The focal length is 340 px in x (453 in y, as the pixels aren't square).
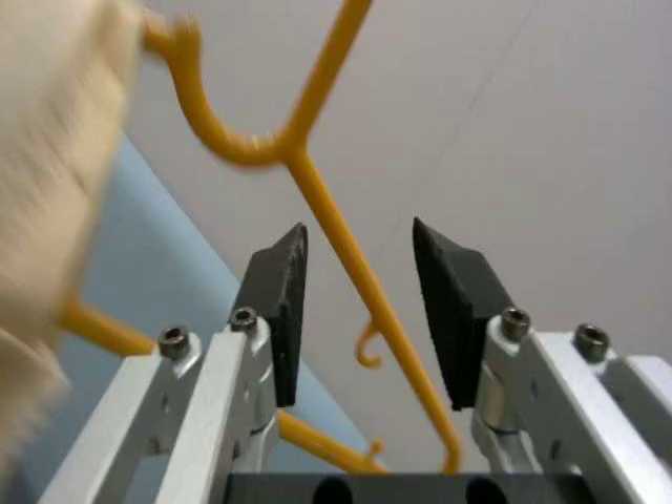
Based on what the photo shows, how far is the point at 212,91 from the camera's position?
69.5 cm

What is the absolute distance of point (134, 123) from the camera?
2.237 feet

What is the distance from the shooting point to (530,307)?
0.57 meters

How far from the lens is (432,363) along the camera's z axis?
1.964ft
